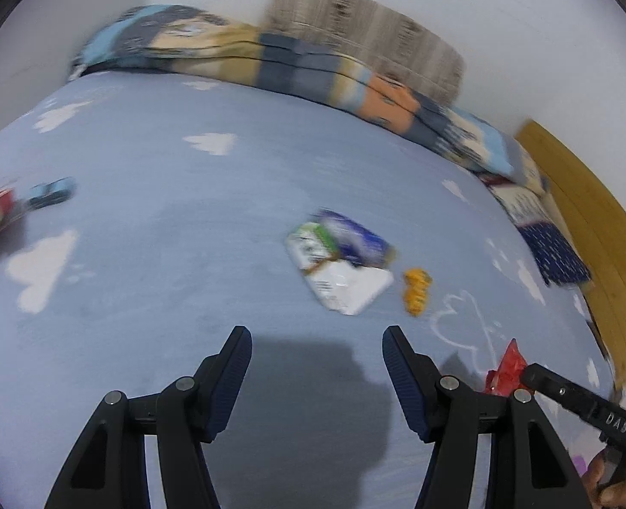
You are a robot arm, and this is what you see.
For the surface at (384, 58) versus the surface at (195, 314), the deeper object is the surface at (384, 58).
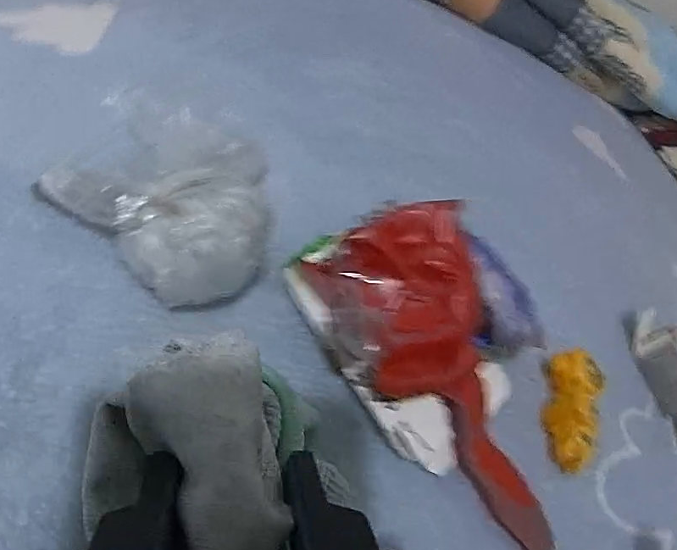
For the surface at (407, 137) versus the surface at (266, 316), the deeper object is the surface at (407, 137).
